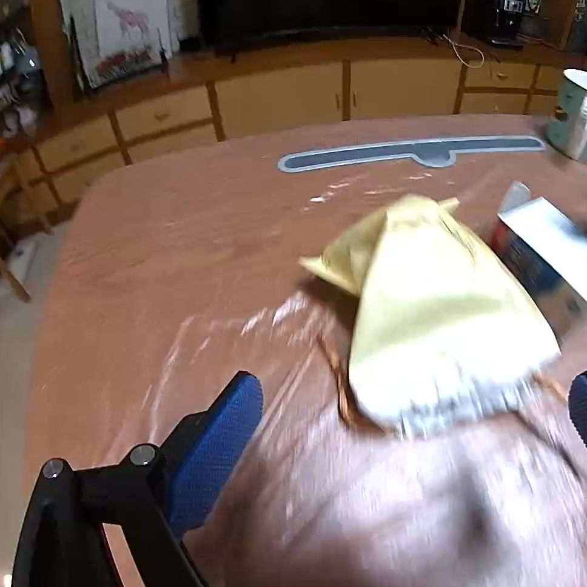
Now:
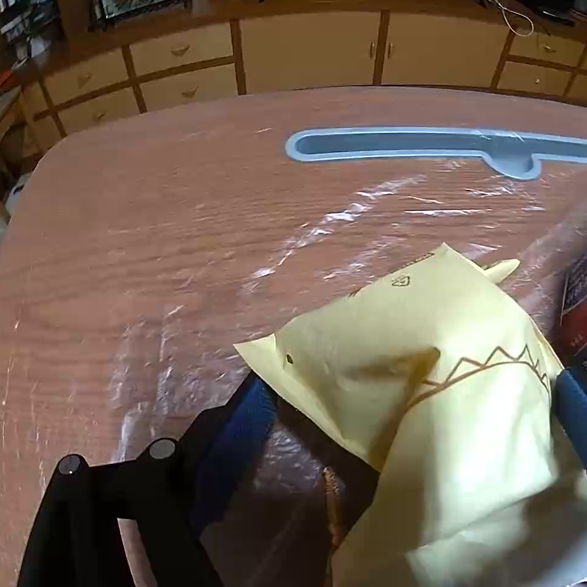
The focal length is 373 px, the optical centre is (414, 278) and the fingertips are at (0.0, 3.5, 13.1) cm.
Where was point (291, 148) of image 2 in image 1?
[282, 166]
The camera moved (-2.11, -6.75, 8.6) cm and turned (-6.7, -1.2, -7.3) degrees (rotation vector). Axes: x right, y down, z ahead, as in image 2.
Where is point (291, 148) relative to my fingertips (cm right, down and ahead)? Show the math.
Match in image 1: (282, 166)
Lens distortion: too large to triangulate
Estimated depth ≈ 19.1 cm
Right of the camera ≈ -6.8 cm
Down from the camera ≈ -7.2 cm
Offset = (right, down, depth) − fingertips = (-6.8, -7.2, 19.1) − (0.0, 3.5, 13.1) = (-6.8, -10.7, 6.0) cm
Between the fingers? no
